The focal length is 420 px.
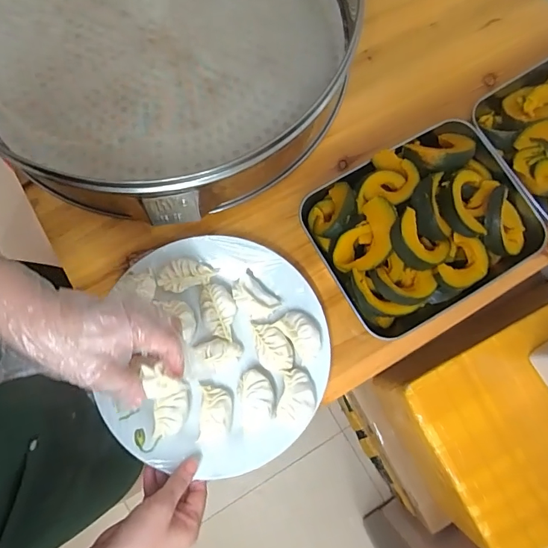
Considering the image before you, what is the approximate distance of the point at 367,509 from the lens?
47.00 inches

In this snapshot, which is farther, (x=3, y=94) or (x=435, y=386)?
(x=435, y=386)

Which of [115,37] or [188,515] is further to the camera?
[115,37]

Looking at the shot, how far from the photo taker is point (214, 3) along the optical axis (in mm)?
591

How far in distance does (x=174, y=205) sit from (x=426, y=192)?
0.912ft

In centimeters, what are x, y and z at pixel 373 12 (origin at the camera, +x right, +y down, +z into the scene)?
(14.2, -37.3, 59.9)

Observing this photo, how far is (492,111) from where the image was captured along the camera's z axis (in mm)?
550

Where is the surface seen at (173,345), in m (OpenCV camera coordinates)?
(-0.086, 0.062, 0.366)

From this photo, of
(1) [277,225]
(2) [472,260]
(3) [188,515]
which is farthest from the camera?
(1) [277,225]

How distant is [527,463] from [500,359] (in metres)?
0.152

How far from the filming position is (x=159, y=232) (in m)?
0.539

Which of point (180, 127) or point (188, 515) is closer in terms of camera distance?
point (188, 515)

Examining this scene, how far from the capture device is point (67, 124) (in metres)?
0.560

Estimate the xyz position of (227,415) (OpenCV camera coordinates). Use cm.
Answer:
(-5.0, 15.5, 46.7)

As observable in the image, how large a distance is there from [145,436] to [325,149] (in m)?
0.410

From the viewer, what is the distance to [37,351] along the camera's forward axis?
0.312 metres

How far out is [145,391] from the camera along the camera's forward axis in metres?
0.372

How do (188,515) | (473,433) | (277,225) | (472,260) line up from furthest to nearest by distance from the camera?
(473,433), (277,225), (472,260), (188,515)

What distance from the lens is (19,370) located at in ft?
1.021

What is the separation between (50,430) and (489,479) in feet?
1.911

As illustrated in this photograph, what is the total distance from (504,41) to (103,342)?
2.105 ft

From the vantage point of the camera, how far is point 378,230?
0.463m

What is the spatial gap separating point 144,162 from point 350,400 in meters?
0.699
